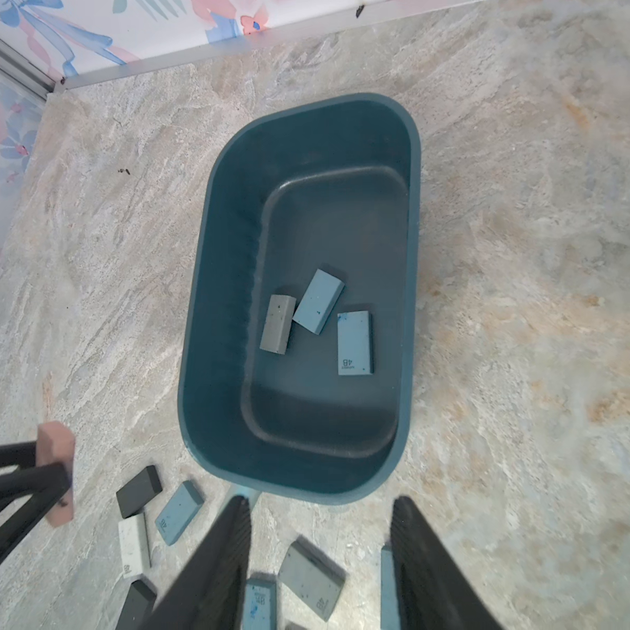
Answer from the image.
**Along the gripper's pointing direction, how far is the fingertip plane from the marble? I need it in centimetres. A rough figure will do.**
8 cm along the approach axis.

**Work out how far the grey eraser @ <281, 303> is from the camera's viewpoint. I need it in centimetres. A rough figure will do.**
29 cm, roughly.

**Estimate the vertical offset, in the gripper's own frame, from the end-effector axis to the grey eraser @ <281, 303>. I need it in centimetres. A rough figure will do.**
The up/down move of the end effector in its own frame that lines it up with the grey eraser @ <281, 303> is 3 cm down.

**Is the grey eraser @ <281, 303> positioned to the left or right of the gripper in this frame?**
Easy: left.

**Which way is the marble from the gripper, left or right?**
Right, no doubt.

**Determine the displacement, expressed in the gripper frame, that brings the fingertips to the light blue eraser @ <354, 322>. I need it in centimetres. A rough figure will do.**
In the gripper frame, the offset from the fingertips to the light blue eraser @ <354, 322> is 2 cm right, 4 cm down and 17 cm forward.

